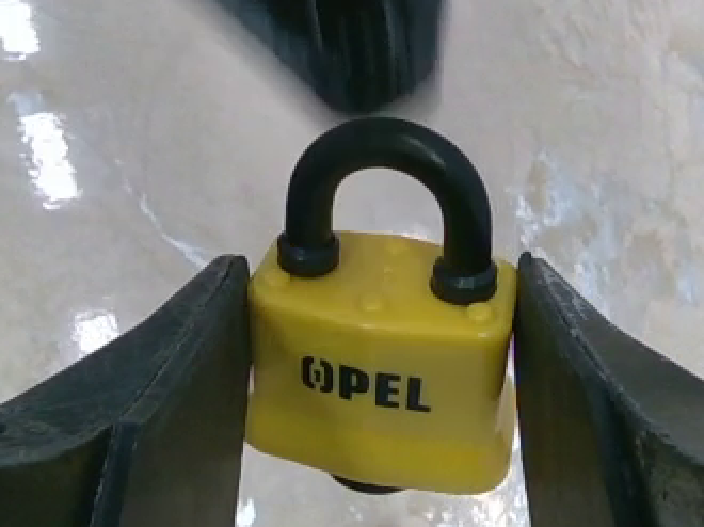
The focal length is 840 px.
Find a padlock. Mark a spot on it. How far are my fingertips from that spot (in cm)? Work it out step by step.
Where the fingertips would meet: pixel (384, 276), depth ≈ 14.9 cm
Padlock: pixel (382, 331), depth ≈ 12.7 cm
Forward = object depth - fingertip depth = 12.7 - 14.9 = -2.2 cm
Right of the fingertips ≈ 0.0 cm
Down from the fingertips ≈ 0.6 cm
Distance = √(forward² + right² + down²) = √((-2.2)² + 0.0² + 0.6²) = 2.3 cm
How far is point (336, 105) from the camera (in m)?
0.090
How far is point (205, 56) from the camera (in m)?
0.347
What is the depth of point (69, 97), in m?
0.339
